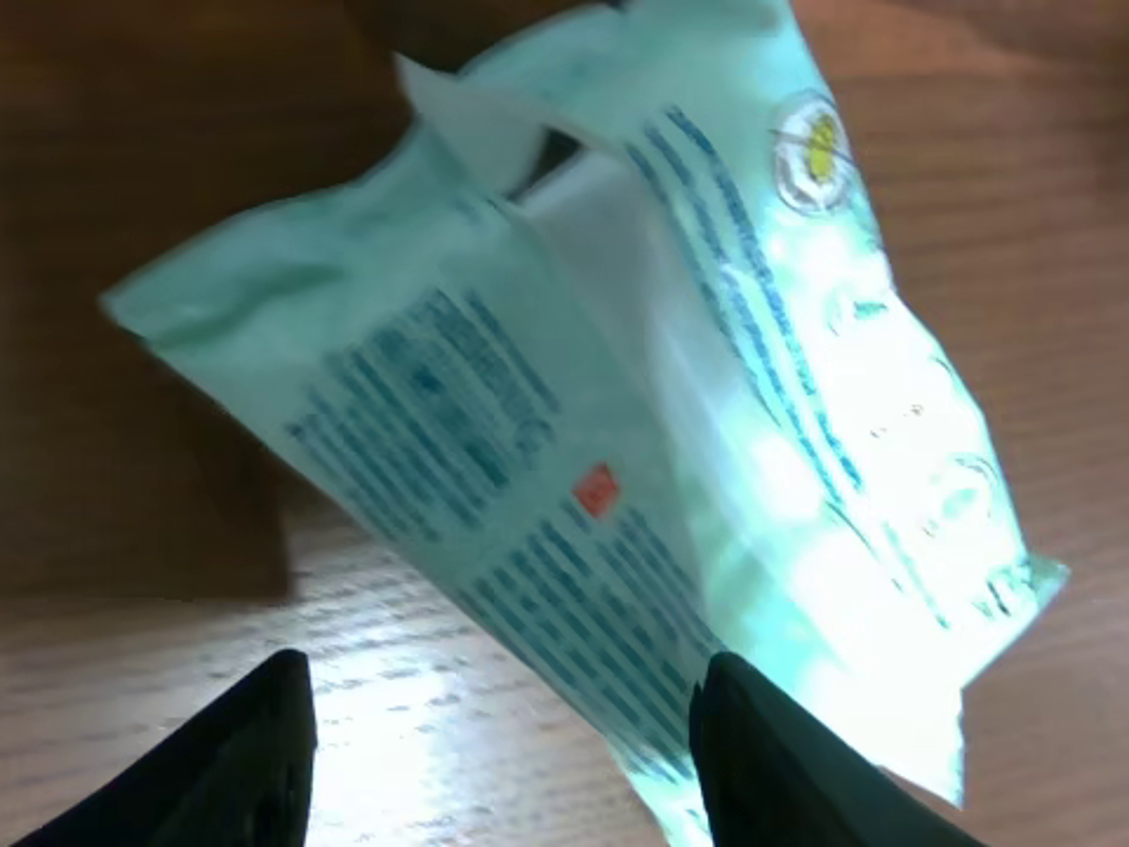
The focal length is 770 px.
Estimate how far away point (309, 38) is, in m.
0.093
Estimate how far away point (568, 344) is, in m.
0.082
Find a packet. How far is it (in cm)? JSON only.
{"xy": [584, 361], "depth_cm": 8.3}
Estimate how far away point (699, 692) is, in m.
0.094
